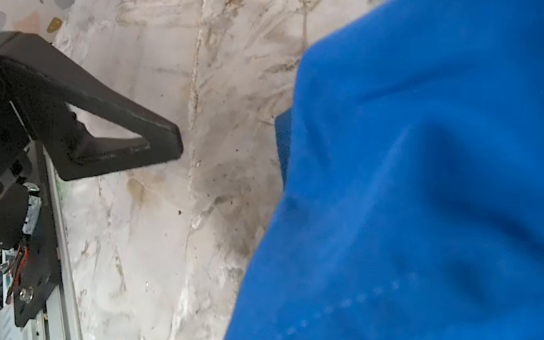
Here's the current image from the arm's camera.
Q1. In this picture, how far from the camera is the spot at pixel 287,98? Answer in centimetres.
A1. 23.3 centimetres.

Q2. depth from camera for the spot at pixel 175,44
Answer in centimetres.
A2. 32.9 centimetres.

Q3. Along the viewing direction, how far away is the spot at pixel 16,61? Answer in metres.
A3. 0.157 metres.

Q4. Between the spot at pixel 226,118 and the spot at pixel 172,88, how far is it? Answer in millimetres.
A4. 73 millimetres.

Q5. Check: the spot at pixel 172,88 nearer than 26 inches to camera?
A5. Yes.

